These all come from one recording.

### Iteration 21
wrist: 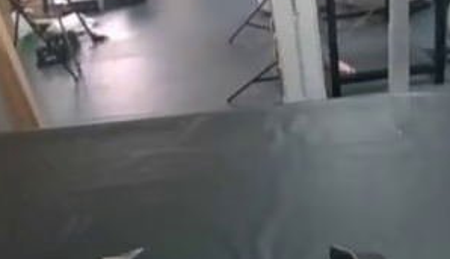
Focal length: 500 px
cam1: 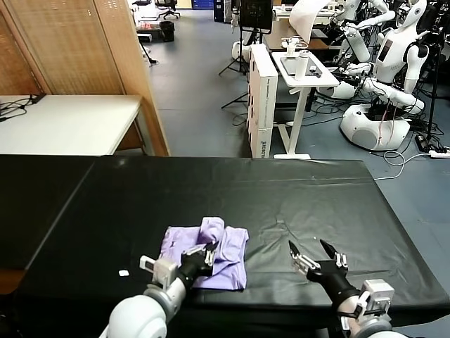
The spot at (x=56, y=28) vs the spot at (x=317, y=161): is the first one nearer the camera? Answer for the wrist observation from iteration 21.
no

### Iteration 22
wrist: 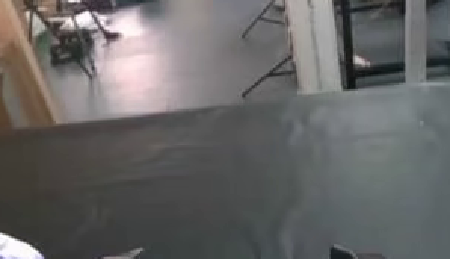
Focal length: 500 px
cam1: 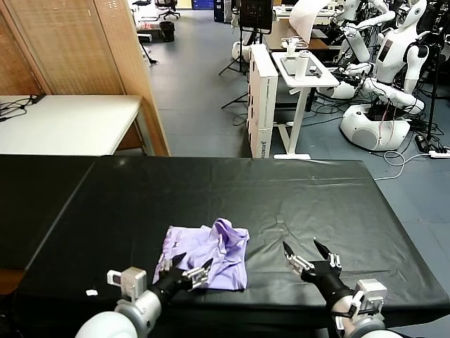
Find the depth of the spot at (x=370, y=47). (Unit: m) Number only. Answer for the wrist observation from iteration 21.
2.97
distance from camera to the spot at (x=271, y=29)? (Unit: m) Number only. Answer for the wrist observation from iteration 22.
3.56
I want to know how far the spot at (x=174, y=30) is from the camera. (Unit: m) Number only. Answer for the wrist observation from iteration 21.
4.07
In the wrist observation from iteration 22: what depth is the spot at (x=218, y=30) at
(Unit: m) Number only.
3.82
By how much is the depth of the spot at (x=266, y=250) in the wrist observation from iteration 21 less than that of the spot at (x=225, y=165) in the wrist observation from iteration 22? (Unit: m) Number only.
0.12
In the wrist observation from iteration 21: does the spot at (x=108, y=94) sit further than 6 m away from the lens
no
